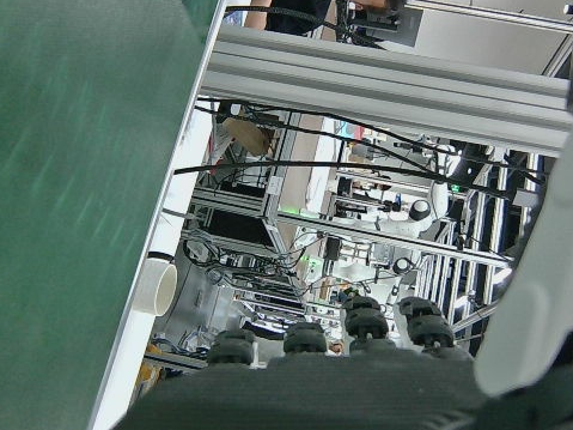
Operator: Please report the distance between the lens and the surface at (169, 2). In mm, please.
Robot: That's 275 millimeters.
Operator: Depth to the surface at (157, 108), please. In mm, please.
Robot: About 287 millimeters.
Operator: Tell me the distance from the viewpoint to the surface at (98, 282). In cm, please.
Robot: Roughly 26.5 centimeters.
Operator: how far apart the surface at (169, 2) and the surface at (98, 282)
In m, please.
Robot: The distance is about 0.139 meters.
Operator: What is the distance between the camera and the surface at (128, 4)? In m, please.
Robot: It's 0.233 meters away.
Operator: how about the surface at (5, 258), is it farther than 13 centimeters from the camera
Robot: Yes
